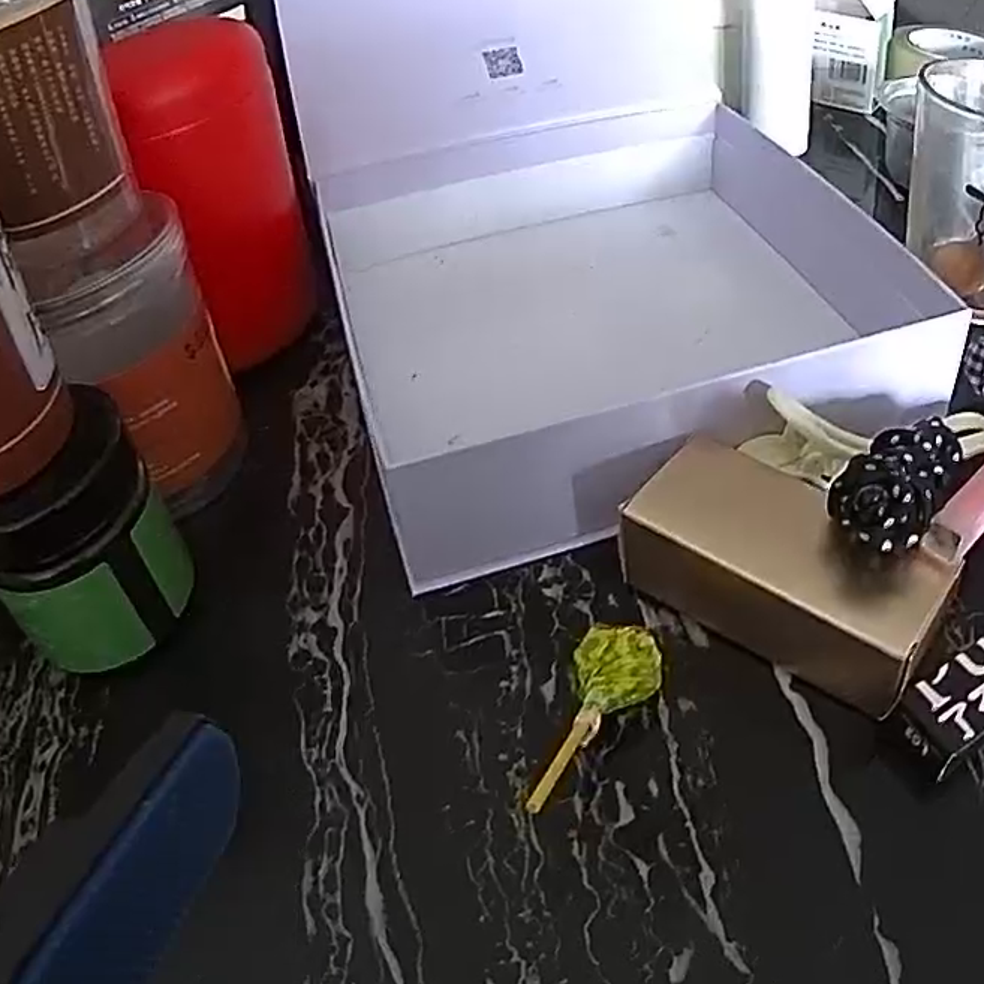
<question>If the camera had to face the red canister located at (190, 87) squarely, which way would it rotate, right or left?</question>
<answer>Left</answer>
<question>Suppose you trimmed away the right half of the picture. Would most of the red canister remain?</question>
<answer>Yes</answer>
